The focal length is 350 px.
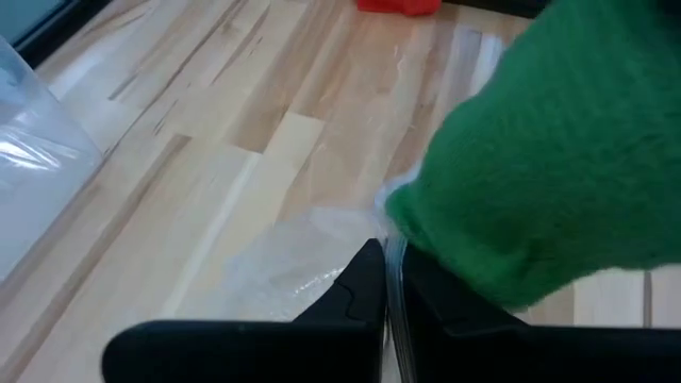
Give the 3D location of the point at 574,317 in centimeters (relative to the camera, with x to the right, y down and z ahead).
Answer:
(16.1, 8.6, 23.8)

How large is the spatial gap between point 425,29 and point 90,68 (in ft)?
1.205

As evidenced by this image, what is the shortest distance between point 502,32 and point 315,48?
0.215 meters

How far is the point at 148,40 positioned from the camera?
1.256 ft

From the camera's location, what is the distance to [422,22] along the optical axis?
40.1 centimetres

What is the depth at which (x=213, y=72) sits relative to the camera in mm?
358

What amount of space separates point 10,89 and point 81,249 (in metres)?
0.118

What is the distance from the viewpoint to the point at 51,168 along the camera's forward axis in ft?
0.932

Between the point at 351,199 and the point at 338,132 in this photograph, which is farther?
the point at 338,132

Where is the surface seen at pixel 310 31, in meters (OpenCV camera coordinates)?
(-0.038, -0.188, 0.393)

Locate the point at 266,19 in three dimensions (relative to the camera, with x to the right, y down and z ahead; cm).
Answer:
(-9.1, -20.6, 40.3)

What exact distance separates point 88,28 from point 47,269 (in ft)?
0.970

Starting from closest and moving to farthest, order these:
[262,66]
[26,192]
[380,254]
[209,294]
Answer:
[380,254]
[209,294]
[26,192]
[262,66]

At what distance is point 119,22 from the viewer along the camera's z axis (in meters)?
0.399

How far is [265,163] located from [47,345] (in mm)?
197

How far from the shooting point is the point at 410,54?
372 mm

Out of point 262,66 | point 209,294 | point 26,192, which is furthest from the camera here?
point 262,66

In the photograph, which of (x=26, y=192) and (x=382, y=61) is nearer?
(x=26, y=192)

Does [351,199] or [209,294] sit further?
[351,199]

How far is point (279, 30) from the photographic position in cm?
39.3

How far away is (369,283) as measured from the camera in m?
0.073

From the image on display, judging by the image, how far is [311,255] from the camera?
260 millimetres

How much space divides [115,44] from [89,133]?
0.129 m
